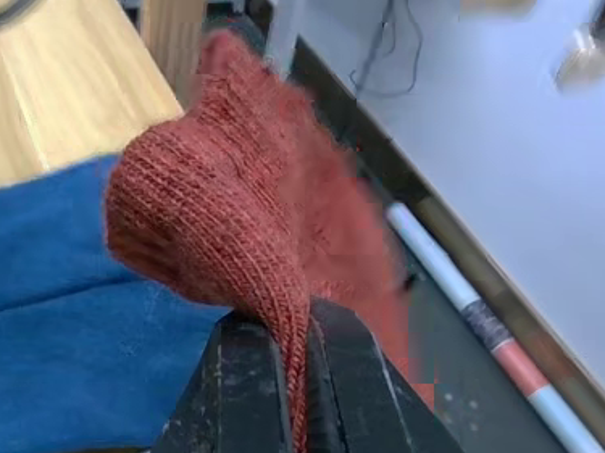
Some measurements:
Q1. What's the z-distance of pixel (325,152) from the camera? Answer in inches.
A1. 5

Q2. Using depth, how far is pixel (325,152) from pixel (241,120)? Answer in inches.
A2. 1

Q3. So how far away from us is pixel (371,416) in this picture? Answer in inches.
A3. 3

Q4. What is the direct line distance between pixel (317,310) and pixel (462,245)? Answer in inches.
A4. 52

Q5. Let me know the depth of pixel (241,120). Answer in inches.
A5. 4

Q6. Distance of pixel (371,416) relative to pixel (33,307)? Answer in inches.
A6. 10

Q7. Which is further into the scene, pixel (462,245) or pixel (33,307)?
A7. pixel (462,245)

